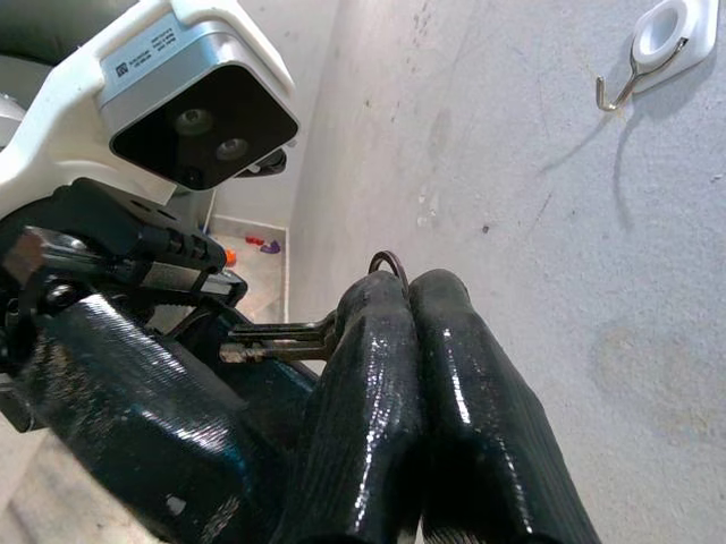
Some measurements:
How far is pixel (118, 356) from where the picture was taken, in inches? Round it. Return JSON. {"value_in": 3}
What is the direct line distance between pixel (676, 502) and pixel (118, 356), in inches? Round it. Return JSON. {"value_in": 8}
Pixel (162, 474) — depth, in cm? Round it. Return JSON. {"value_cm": 7}
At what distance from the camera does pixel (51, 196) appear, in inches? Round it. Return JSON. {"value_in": 5}
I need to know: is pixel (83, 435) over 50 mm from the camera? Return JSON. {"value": true}
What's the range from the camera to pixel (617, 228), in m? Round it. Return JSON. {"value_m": 0.24}
